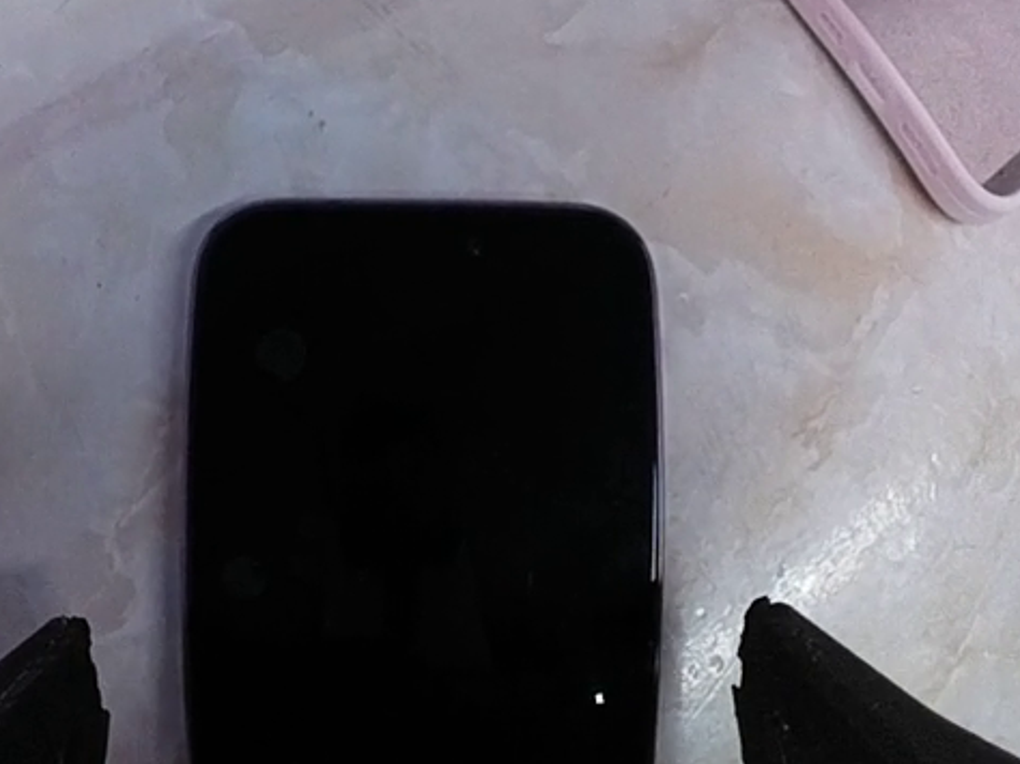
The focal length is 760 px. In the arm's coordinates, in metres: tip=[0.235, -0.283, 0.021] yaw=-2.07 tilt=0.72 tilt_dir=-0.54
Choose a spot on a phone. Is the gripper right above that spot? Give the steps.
Phone: at (422, 416)
Spot straight below the gripper: (415, 649)
Offset right in the picture ~ 0.001 m
Offset up in the picture ~ 0.035 m
Picture right, in the arm's axes = (cos(yaw), sin(yaw)) = (cos(-2.07), sin(-2.07)) = (-0.479, -0.878)
Picture up, in the arm's axes = (-sin(yaw), cos(yaw)) = (0.878, -0.479)
Move = offset right * picture right + offset up * picture up = 0.001 * (-0.479, -0.878) + 0.035 * (0.878, -0.479) = (0.030, -0.018) m
New position = tip + move = (0.235, -0.283) + (0.030, -0.018) = (0.265, -0.301) m
Length of the move = sqrt(0.030**2 + (-0.018)**2) = 0.035 m
Lined up (within 0.02 m)? 0.035 >= 0.02, so no
